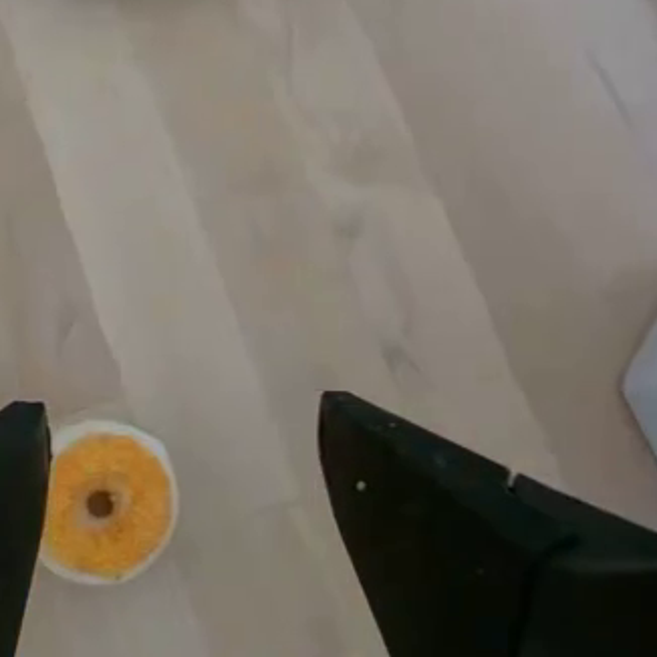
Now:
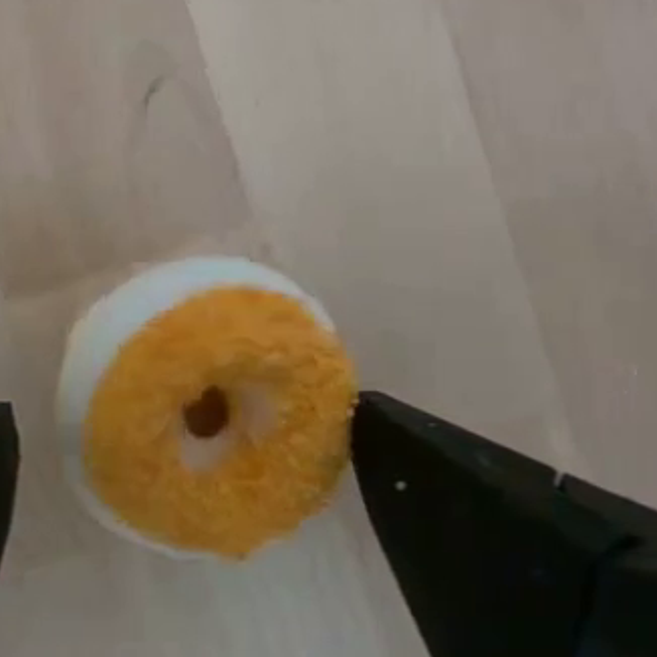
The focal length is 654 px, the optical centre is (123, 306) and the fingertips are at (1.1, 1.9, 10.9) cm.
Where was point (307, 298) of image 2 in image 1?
[144, 439]
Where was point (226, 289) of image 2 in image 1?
[106, 434]
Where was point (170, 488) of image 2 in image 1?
[72, 538]
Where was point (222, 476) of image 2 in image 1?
[100, 527]
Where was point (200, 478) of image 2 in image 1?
[90, 534]
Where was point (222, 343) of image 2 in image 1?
[103, 463]
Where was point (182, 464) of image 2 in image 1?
[78, 526]
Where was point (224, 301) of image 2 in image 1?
[98, 440]
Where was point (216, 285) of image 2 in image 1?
[100, 432]
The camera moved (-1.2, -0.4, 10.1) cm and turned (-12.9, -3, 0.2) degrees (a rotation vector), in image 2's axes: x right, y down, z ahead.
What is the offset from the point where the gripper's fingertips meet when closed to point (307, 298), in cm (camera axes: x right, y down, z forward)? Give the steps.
Match in image 1: (144, 439)
Lens distortion: small
Without the rotation = (144, 439) rotated by (12.9, 3, -0.2) degrees = (178, 290)
Disparity in x = 178 - 307 = -129 px
Pixels from centre = 178 - 123 = 55 px
Depth = (focal length * move right - pixels from centre * move ahead) / disparity = (654 * (-1.2) - 55 * 10.1) / (-129) = (-784.8 - 555.5) / (-129) = -1340.3 / (-129) = 10.4 cm
Right of the camera = (x - centre x) * depth / focal length = (307 - 123) * 10.4 / 654 = 2.9 cm
Down from the camera = (y - centre y) * depth / focal length = (298 - 306) * 10.4 / 654 = -0.1 cm
Offset = (right, down, depth) - fingertips = (2.9, -0.1, 10.4) - (1.1, 1.9, 10.9) = (1.8, -2.0, -0.5) cm
Would closing now pinch that exact spot? no
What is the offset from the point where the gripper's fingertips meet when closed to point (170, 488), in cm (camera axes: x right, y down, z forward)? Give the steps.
Match in image 1: (72, 538)
Lens distortion: small
Without the rotation = (72, 538) rotated by (12.9, 3, -0.2) degrees = (109, 382)
Disparity in y = 382 - 488 = -106 px
Pixels from centre = 382 - 306 = 76 px
Depth = (focal length * move down - pixels from centre * move ahead) / disparity = (654 * (-0.4) - 76 * 10.1) / (-106) = (-261.6 - 767.6) / (-106) = -1029.2 / (-106) = 9.7 cm
Right of the camera = (x - centre x) * depth / focal length = (170 - 123) * 9.7 / 654 = 0.7 cm
Down from the camera = (y - centre y) * depth / focal length = (488 - 306) * 9.7 / 654 = 2.7 cm
Offset = (right, down, depth) - fingertips = (0.7, 2.7, 9.7) - (1.1, 1.9, 10.9) = (-0.4, 0.8, -1.2) cm
Would closing now pinch that exact spot? yes
